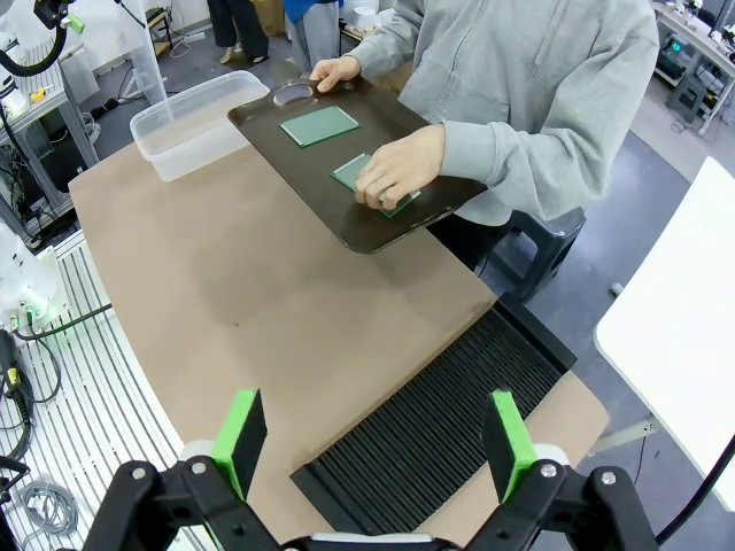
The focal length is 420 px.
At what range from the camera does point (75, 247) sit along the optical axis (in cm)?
88.8

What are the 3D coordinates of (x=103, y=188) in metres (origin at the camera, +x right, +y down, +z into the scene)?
(-0.628, -0.229, 0.823)

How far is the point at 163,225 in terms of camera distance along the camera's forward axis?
0.782m

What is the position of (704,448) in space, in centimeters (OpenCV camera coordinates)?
(70.0, 33.9, 59.2)

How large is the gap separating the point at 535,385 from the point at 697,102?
4.056m

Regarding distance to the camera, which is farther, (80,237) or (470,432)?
(80,237)

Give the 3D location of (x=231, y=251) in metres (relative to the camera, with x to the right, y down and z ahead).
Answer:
(-0.260, -0.063, 0.760)

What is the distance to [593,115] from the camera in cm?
50.2

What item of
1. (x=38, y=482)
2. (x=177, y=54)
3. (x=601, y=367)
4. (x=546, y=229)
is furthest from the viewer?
(x=177, y=54)

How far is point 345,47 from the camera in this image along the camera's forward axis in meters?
2.312

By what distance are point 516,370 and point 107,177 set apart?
3.263ft

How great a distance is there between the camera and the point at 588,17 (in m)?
0.441

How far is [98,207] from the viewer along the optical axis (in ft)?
2.609

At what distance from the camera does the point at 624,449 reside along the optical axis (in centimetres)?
138.2

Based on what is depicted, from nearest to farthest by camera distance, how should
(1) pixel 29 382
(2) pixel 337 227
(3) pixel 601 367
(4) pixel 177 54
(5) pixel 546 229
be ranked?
(2) pixel 337 227
(1) pixel 29 382
(5) pixel 546 229
(3) pixel 601 367
(4) pixel 177 54

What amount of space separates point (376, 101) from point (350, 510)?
704mm

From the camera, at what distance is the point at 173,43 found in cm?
268.3

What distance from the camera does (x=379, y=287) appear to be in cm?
74.4

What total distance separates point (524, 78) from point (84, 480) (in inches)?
43.19

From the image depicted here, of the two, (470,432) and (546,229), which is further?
(546,229)

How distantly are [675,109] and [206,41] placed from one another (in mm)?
4299

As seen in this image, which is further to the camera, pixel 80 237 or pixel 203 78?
pixel 203 78

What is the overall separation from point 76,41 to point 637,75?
10.777ft
